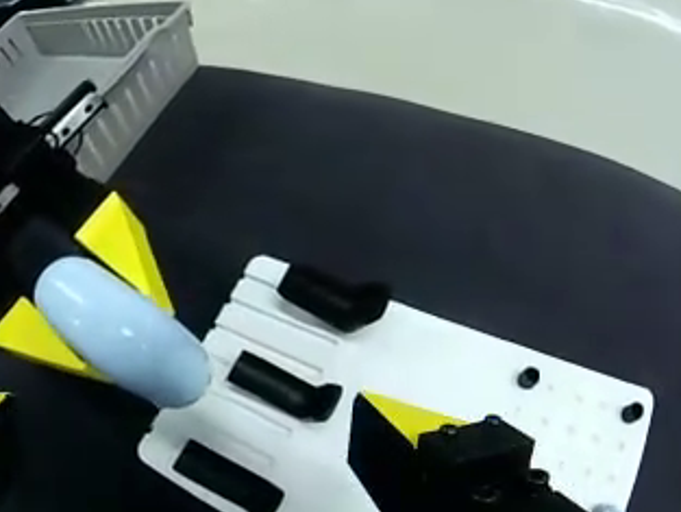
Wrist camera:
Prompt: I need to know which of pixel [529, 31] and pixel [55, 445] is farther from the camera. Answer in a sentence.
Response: Pixel [529, 31] is the more distant one.

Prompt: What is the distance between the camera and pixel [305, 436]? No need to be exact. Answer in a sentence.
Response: It's roughly 249 mm from the lens.

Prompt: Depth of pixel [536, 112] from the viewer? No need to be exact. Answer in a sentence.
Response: The camera is 1483 mm from pixel [536, 112].

